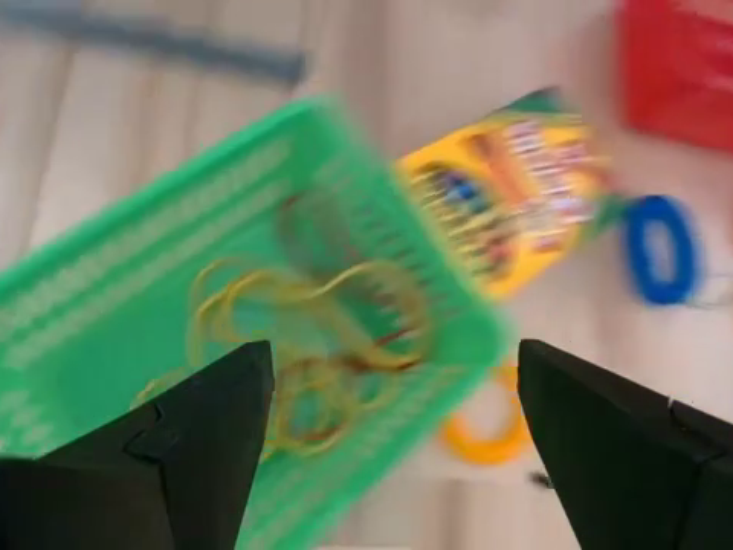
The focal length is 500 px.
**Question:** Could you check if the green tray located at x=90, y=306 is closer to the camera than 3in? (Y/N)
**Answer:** N

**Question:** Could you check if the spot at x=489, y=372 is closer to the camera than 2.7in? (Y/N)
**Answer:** N

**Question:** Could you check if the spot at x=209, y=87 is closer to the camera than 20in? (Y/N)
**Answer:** Y

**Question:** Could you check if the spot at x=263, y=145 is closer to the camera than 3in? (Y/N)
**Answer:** N

